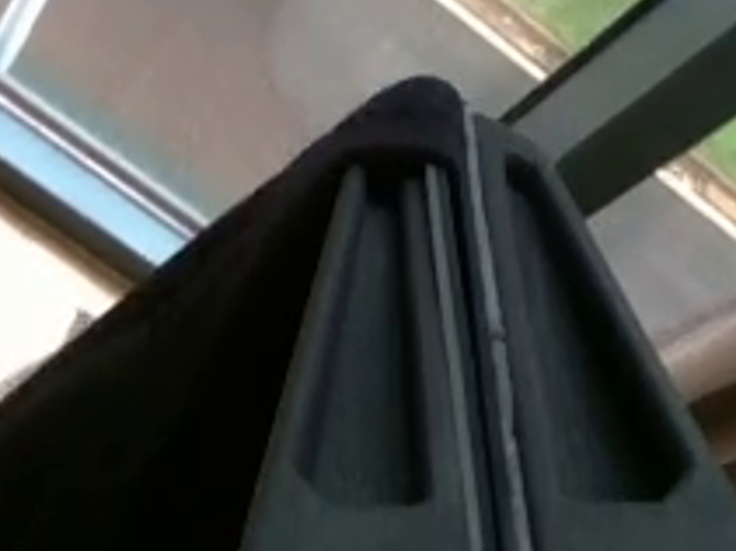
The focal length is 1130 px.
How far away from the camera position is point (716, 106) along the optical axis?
923mm

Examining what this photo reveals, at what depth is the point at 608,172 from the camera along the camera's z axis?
1.011 m

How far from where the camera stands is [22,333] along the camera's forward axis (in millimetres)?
1426

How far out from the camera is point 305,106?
1.398 meters

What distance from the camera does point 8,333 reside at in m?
1.416

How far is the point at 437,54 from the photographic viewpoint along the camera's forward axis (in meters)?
1.266

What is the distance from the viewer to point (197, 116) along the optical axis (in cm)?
147.8
